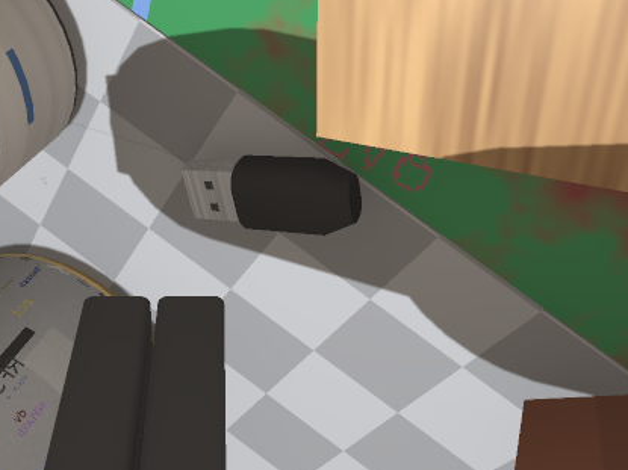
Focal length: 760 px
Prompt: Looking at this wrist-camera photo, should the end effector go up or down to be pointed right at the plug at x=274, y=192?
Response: up

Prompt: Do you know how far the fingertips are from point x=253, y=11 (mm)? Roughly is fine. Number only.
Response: 60

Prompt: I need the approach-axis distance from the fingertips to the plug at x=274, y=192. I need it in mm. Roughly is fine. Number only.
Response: 26

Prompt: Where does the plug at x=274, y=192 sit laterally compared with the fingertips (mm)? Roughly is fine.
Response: right by 21

